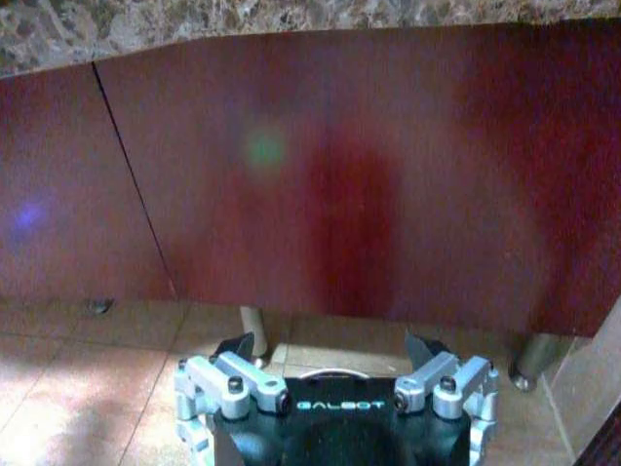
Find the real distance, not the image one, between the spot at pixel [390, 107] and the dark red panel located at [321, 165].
about 108mm

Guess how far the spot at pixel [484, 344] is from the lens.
about 718mm

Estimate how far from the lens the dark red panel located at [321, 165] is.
about 443mm

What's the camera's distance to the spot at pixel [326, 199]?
about 467mm

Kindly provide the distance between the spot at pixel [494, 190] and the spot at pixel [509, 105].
about 87mm

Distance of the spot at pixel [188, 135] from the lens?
about 450mm

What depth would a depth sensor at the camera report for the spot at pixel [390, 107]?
about 392mm

